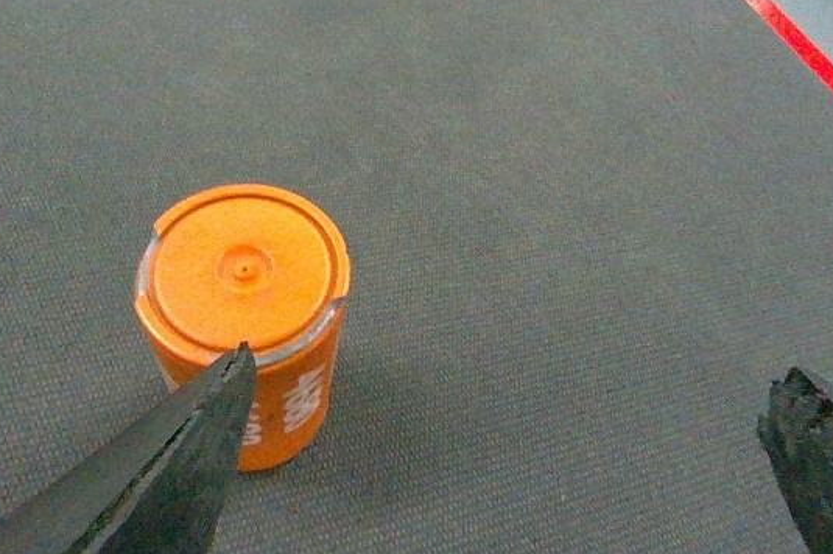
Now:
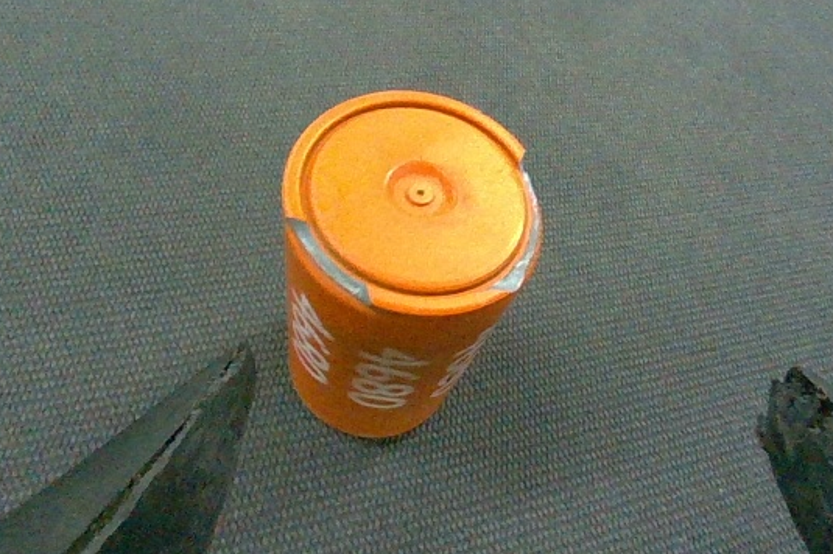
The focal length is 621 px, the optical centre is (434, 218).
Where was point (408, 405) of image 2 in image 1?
[266, 440]
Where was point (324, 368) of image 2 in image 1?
hidden
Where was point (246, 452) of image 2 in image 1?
hidden
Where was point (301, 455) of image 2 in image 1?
hidden
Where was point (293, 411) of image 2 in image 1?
hidden
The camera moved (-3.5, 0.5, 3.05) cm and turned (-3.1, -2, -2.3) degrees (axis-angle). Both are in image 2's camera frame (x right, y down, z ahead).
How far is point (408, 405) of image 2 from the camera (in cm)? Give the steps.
Match in image 1: (266, 440)
Lens distortion: small
Without the rotation = (266, 440) rotated by (3.1, 2, 2.3) degrees = (284, 395)
Disparity in x = 284 − 408 = -124 px
Pixels from centre = 284 − 434 = -150 px
Depth = (focal length × move right − pixels from centre × move ahead) ÷ disparity = (621 × (-3.5) − (-150) × 3.05) ÷ (-124) = (-2173.5 − (-457.5)) ÷ (-124) = -1716 ÷ (-124) = 13.8 cm
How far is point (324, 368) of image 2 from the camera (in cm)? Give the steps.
Match in image 1: hidden, so can't triangulate
Depth ≈ 12.1 cm
